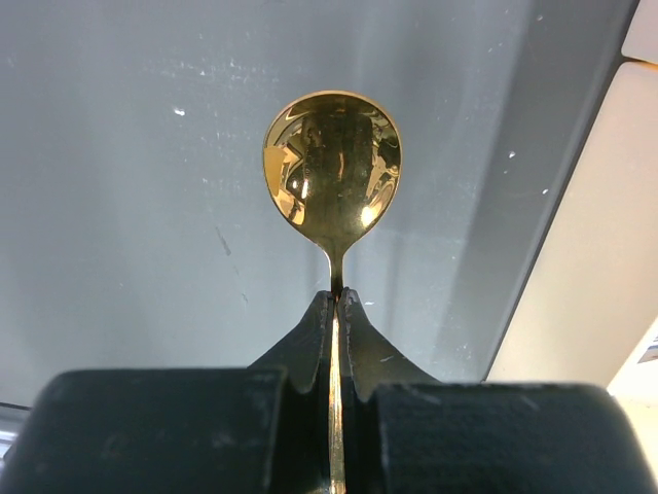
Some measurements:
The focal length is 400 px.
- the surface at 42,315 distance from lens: 9.3 in
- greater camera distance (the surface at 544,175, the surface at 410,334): the surface at 410,334
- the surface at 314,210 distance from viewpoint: 5.1 in
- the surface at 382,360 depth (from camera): 3.3 in
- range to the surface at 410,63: 5.5 in
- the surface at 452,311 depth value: 7.7 in
